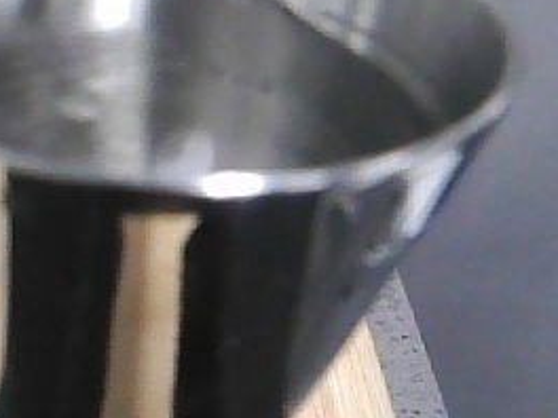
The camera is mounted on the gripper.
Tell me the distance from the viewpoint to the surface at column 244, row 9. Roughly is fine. Approximately 9 cm.
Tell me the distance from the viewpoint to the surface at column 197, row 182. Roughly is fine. Approximately 5 cm.
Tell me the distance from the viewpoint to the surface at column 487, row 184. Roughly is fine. Approximately 92 cm.
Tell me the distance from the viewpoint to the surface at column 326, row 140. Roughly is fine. Approximately 9 cm.
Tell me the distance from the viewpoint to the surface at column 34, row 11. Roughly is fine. Approximately 9 cm.
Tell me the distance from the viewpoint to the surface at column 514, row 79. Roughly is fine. Approximately 7 cm.
